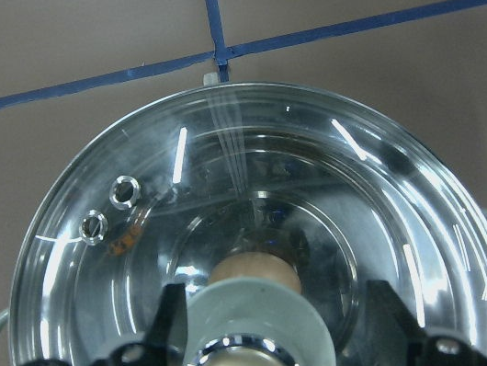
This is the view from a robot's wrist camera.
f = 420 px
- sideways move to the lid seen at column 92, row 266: left by 9.5 cm
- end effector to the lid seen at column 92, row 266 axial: 7.4 cm
